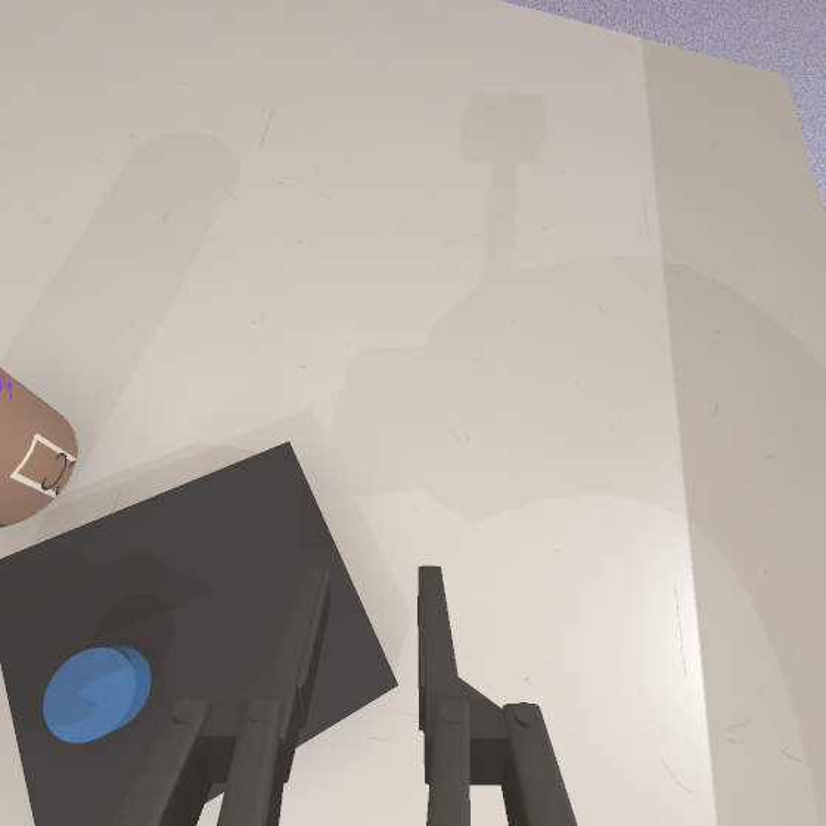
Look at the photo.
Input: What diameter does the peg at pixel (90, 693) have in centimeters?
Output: 2.5cm.
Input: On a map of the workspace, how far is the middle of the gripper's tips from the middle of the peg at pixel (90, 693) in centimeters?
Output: 8.6cm.
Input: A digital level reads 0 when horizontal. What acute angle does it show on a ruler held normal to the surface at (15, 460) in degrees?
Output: 0 degrees.
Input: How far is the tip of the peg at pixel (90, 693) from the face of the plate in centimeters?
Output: 1.4cm.
